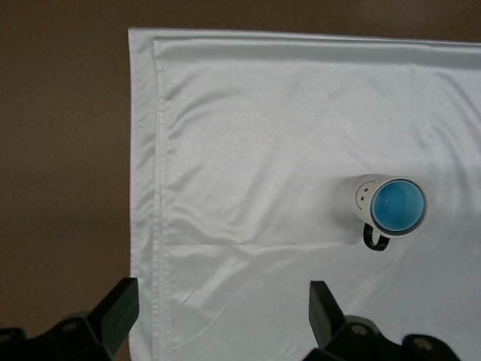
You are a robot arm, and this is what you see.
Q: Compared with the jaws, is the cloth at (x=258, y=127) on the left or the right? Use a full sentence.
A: The cloth at (x=258, y=127) lies to the gripper's right.
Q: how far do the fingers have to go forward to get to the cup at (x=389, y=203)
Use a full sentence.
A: Looking down the gripper's axis, the fingertips are behind the cup at (x=389, y=203) by 274 millimetres.
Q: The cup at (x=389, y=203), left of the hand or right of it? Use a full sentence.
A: Relative to the end effector, the cup at (x=389, y=203) falls on the right.
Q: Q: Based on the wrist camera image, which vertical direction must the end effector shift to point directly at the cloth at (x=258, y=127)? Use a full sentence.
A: In the gripper's camera frame, the direction toward the cloth at (x=258, y=127) is up.
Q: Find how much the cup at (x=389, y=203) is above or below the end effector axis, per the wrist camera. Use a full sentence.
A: From the hand camera's perspective, the cup at (x=389, y=203) is offset from the gripper centerline by 9 millimetres up.
